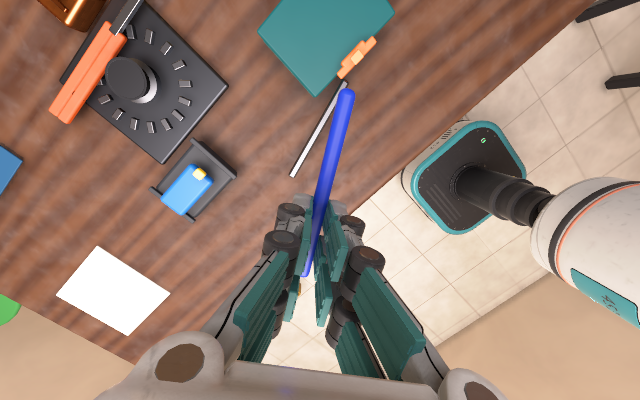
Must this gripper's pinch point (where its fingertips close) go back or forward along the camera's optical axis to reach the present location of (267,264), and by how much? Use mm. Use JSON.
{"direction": "back", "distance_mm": 70}

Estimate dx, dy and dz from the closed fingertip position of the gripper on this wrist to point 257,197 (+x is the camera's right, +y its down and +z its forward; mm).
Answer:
(-137, -32, 374)

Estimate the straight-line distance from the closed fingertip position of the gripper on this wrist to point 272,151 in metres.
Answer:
0.377

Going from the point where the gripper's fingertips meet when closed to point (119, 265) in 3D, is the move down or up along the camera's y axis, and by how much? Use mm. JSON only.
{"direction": "down", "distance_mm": 133}

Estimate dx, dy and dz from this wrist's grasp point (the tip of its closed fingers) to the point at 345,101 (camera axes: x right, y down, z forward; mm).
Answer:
(19, -81, -18)

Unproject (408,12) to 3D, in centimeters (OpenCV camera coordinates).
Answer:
(16.0, -33.9, 41.6)

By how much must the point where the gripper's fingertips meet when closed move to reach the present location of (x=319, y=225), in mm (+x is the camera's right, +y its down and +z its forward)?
(4, -9, 7)

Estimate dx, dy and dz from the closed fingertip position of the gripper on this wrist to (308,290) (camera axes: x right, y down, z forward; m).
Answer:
(-0.070, 0.561, 1.346)

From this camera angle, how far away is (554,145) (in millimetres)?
1242

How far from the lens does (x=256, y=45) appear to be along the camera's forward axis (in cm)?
42.4

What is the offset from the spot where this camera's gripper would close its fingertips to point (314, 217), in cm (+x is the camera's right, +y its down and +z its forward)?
(0.1, -1.5, 0.5)

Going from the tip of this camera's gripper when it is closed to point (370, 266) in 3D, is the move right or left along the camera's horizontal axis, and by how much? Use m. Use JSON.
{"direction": "right", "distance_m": 0.024}

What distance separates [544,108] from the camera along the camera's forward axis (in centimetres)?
117.6

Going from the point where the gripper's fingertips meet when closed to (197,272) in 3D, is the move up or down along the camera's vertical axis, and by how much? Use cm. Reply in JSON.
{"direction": "down", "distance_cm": 15.6}

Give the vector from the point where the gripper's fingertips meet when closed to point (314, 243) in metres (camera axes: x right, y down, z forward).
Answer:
(0.000, 0.004, 0.012)

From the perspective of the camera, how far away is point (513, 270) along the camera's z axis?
150.5 centimetres

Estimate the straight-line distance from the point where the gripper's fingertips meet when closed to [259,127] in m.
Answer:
0.387

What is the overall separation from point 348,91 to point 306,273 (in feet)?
0.401
